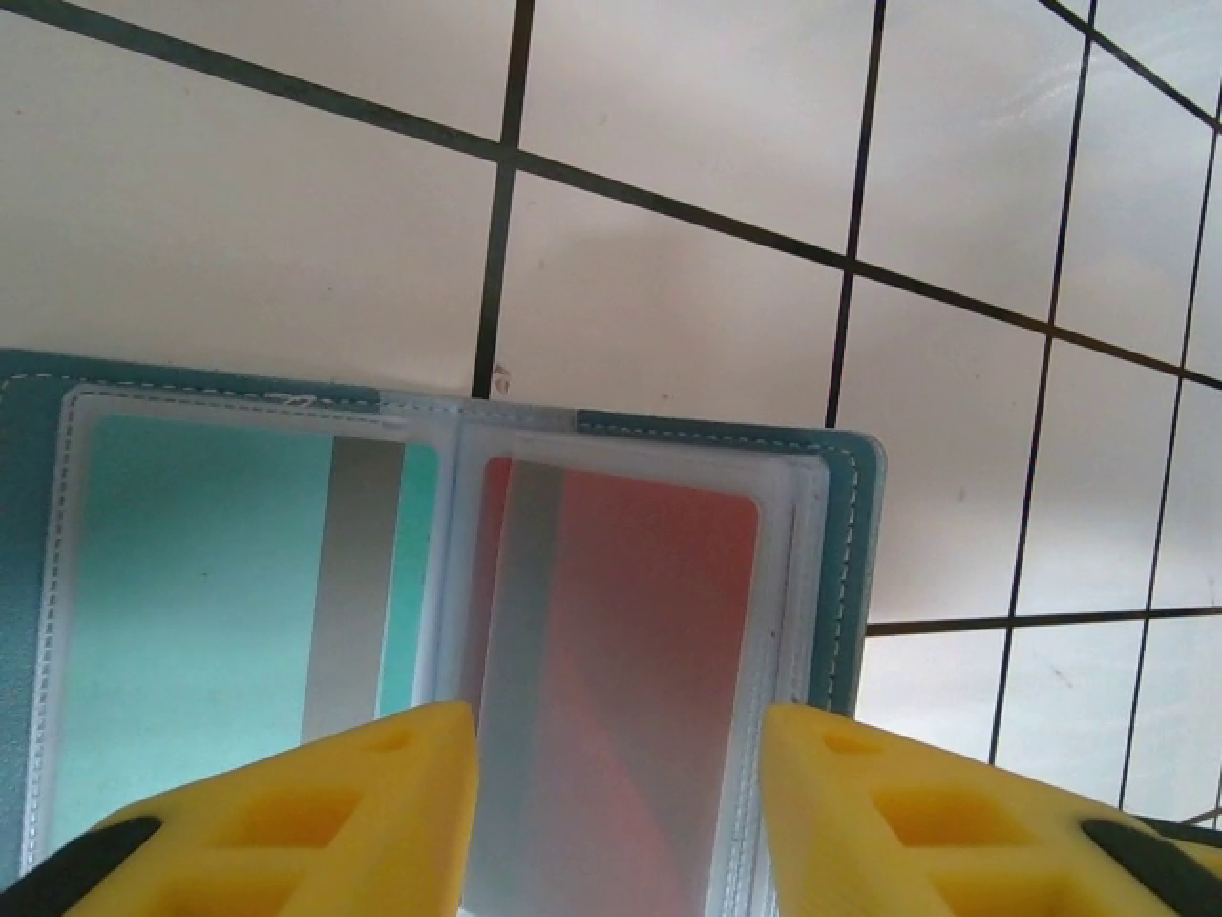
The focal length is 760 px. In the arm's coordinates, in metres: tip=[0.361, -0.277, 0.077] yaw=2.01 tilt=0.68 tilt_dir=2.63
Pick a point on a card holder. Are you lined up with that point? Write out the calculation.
Card holder: pixel (252, 568)
Where the gripper would land, going straight down: (449, 625)
Error right in the picture ≈ -0.032 m
Error up in the picture ≈ 0.014 m
Picture right, in the arm's axes = (cos(yaw), sin(yaw)) = (cos(2.01), sin(2.01)) = (-0.425, 0.905)
Picture up, in the arm's axes = (-sin(yaw), cos(yaw)) = (-0.905, -0.425)
Move = error right × picture right + error up × picture up = -0.032 × (-0.425, 0.905) + 0.014 × (-0.905, -0.425) = (0.001, -0.035) m
New position = tip + move = (0.361, -0.277) + (0.001, -0.035) = (0.362, -0.312) m
Length of the move = √(0.001² + (-0.035)²) = 0.035 m
Lined up (within 0.02 m)? 0.035 ≥ 0.02, so no
